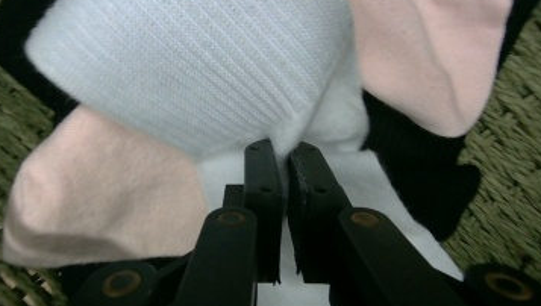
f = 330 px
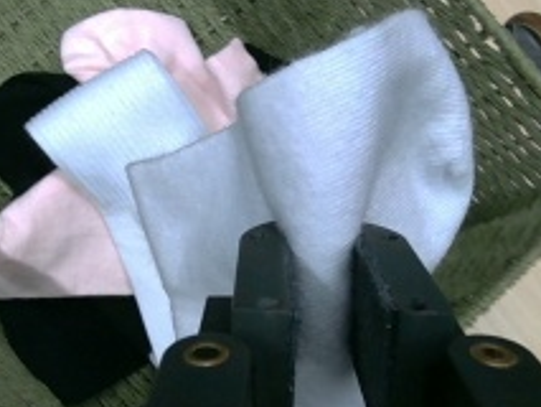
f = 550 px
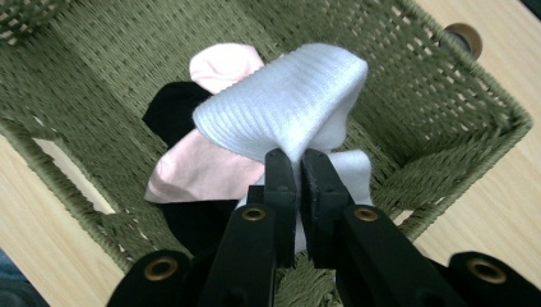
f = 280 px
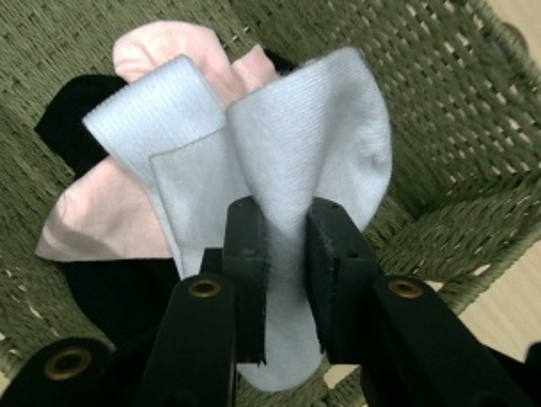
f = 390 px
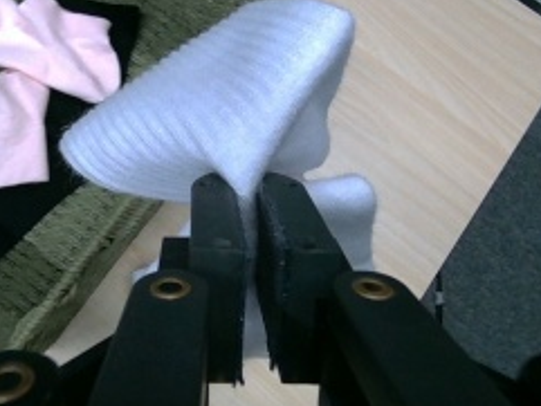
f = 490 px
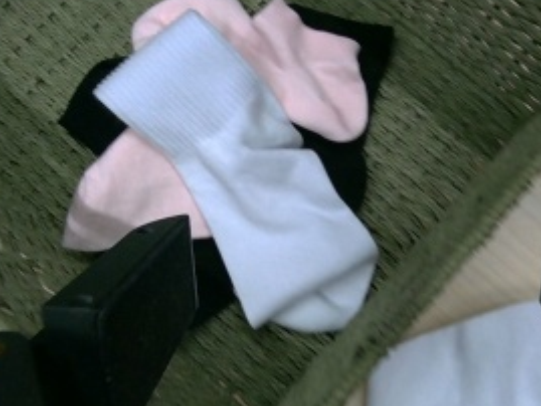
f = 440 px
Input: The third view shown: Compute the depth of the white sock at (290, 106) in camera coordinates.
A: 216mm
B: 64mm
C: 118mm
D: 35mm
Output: C
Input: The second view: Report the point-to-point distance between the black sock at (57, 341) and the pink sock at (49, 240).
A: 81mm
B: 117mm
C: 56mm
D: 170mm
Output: C
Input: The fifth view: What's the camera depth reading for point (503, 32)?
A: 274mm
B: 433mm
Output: B
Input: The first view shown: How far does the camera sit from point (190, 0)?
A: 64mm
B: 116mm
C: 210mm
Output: A
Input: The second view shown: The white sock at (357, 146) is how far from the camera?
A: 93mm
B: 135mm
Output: A
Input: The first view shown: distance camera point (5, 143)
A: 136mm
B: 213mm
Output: A
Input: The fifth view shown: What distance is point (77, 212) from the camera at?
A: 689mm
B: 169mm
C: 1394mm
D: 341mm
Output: D
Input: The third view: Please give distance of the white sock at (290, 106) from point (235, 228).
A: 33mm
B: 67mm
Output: B
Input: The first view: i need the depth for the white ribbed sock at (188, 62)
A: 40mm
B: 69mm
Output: B
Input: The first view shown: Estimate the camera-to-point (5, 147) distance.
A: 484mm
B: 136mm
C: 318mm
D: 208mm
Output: B
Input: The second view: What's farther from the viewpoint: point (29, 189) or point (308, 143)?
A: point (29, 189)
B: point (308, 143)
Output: A
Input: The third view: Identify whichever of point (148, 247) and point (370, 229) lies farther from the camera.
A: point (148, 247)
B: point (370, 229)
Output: A
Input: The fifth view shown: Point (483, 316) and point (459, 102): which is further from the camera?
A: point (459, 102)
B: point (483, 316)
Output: B
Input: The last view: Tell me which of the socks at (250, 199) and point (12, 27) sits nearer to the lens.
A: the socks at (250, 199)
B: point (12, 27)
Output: A
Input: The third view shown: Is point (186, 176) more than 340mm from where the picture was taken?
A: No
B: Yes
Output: A
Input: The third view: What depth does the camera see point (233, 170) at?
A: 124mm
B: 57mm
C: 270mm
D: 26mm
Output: C
